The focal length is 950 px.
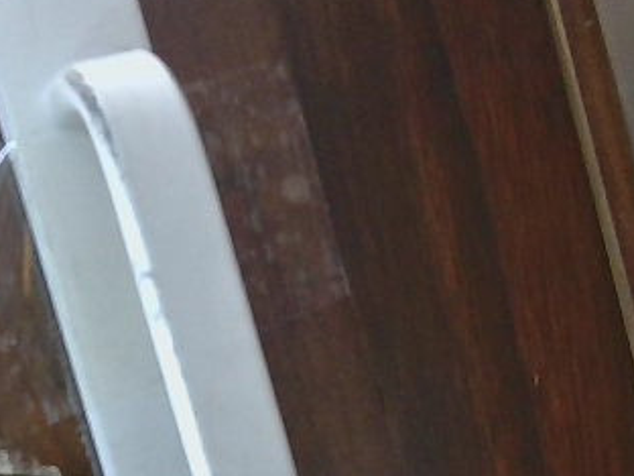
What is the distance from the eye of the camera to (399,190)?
243 mm

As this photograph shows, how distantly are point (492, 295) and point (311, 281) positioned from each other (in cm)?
5.0

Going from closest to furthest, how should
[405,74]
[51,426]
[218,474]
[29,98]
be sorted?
[218,474] < [29,98] < [51,426] < [405,74]

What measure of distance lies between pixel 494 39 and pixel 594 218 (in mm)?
55

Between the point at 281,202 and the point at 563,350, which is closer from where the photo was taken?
the point at 281,202

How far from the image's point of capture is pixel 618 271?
0.267 m

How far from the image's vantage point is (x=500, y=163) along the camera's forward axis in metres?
0.255

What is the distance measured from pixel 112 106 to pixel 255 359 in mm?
42

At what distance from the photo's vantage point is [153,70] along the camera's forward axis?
5.59 inches

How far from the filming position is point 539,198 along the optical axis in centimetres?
25.9

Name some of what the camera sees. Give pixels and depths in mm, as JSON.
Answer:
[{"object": "white bar", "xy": [149, 275], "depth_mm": 136}]

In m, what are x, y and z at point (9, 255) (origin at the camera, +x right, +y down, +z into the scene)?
(-0.067, 0.004, 0.201)

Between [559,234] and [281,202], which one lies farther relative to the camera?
[559,234]

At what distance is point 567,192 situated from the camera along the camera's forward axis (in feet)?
0.860

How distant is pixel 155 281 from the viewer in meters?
0.136

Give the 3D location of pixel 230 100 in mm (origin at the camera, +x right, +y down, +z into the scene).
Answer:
(-21, -32, 227)

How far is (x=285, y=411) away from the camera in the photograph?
22.8 centimetres

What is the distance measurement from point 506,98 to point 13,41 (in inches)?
5.52
